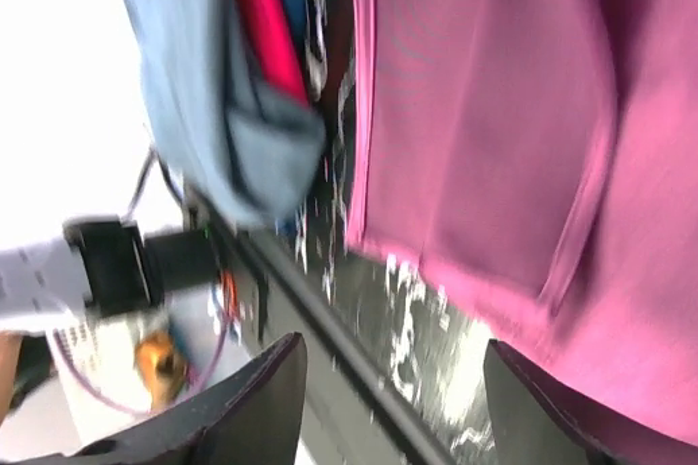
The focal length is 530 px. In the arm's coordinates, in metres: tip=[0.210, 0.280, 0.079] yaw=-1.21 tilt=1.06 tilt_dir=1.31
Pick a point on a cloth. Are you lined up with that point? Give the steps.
Cloth: at (589, 144)
Going straight down, the gripper lands at: (551, 296)
Offset right in the image ≈ 0.009 m
Offset up in the image ≈ 0.053 m
Image right, in the arm's axes = (cos(yaw), sin(yaw)) = (cos(-1.21), sin(-1.21)) = (0.353, -0.936)
Image up, in the arm's axes = (-sin(yaw), cos(yaw)) = (0.936, 0.353)
Move = offset right × image right + offset up × image up = 0.009 × (0.353, -0.936) + 0.053 × (0.936, 0.353) = (0.053, 0.010) m
Goal = tip + move = (0.210, 0.280) + (0.053, 0.010) = (0.263, 0.290) m
Length of the move = √(0.053² + 0.010²) = 0.054 m
Lined up (within 0.02 m)? 0.054 ≥ 0.02, so no
